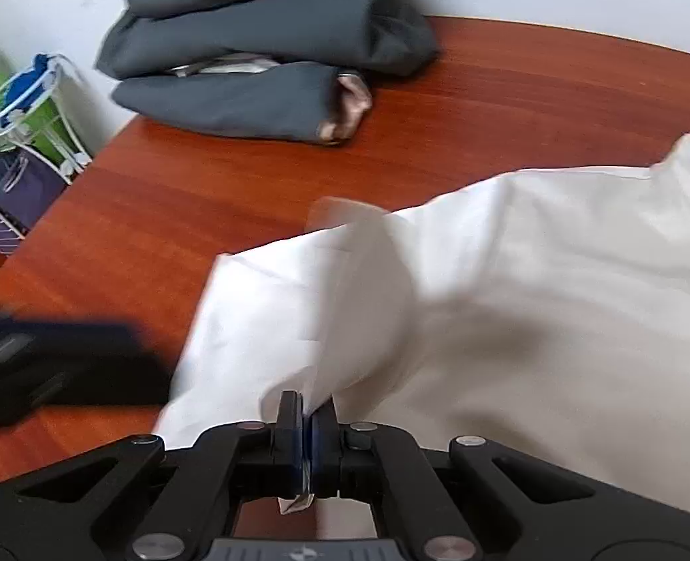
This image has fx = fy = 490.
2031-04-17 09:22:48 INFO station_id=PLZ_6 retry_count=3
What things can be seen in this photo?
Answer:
There is a black gripper, a white piece of cloth, some folded dark grey fabric, a reddish-brown wooden surface and part of a white wire rack.
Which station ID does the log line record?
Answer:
The log line records the station ID PLZ_6.
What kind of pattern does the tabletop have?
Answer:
Streaky wood grain
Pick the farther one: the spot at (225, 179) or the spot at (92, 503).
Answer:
I think the spot at (225, 179).
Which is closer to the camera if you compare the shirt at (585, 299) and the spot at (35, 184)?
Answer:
Pretty sure it's the shirt at (585, 299).
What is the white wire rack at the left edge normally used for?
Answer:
It is normally used for holding and storing things.
